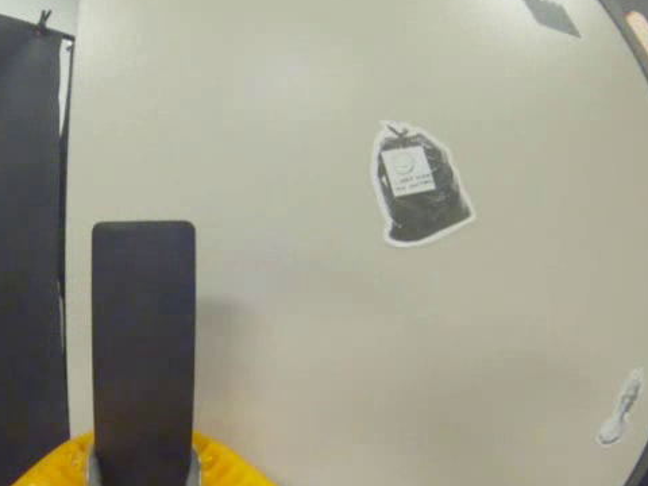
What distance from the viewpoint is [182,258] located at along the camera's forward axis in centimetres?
11.1

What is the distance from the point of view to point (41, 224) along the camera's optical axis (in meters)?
0.475

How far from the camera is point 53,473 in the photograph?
85mm

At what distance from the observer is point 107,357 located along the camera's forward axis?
0.102m

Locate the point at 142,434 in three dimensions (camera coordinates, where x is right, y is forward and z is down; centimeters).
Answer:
(-4.7, 10.3, 6.2)

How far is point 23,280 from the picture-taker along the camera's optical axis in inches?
17.73

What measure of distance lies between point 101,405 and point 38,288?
1.581 ft

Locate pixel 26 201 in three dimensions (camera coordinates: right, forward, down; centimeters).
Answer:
(-38.0, 46.2, -6.9)

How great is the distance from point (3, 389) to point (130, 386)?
0.496m

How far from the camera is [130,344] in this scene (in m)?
0.105

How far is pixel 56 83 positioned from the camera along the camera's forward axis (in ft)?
1.710

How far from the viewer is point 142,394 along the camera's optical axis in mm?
104

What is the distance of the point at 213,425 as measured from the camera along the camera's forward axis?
136mm

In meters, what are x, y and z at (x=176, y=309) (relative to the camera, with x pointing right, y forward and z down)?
(-0.039, 0.110, 0.021)

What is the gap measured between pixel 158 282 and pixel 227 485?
6.6cm
